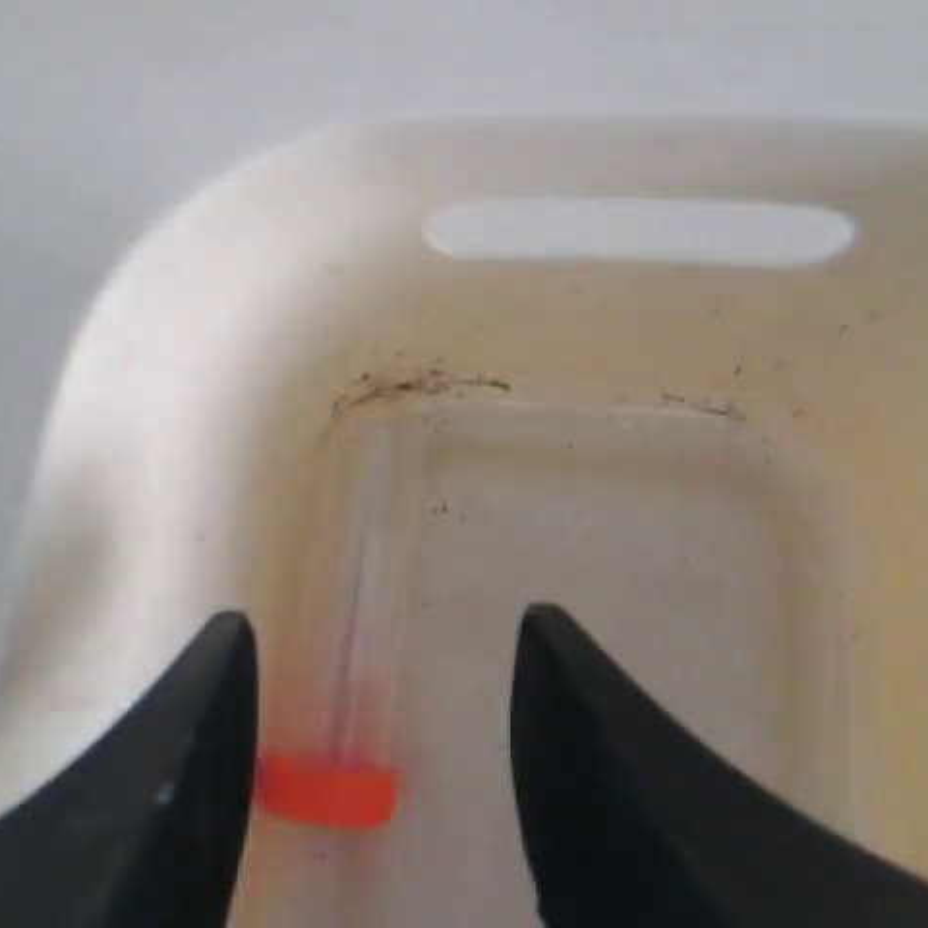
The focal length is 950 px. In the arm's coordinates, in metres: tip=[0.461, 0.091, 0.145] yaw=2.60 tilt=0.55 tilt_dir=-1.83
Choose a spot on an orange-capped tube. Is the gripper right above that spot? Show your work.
Orange-capped tube: pixel (348, 667)
Going straight down, the gripper lands at: (460, 633)
Error right in the image ≈ -0.030 m
Error up in the image ≈ -0.010 m
Image right, in the arm's axes = (cos(yaw), sin(yaw)) = (cos(2.60), sin(2.60)) = (-0.857, 0.516)
Image up, in the arm's axes = (-sin(yaw), cos(yaw)) = (-0.516, -0.857)
Move = error right × image right + error up × image up = -0.030 × (-0.857, 0.516) + (-0.010) × (-0.516, -0.857) = (0.031, -0.007) m
Target = tip + move = (0.461, 0.091) + (0.031, -0.007) = (0.492, 0.084) m
Distance to move = √(0.031² + (-0.007)²) = 0.032 m
Lined up (within 0.02 m)? 0.032 ≥ 0.02, so no
